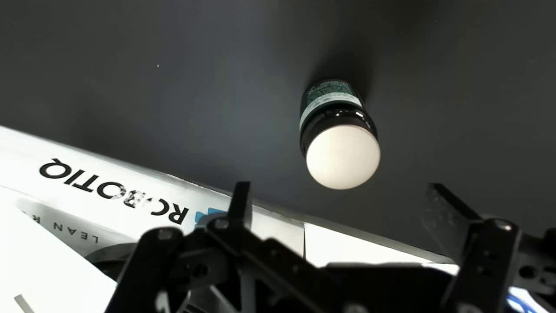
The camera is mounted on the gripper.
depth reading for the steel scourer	Not found
the surface at (x=173, y=183) depth beyond the bottle at (x=332, y=109)	6.1 in
viewer distance to the surface at (x=178, y=96)	13.7 in
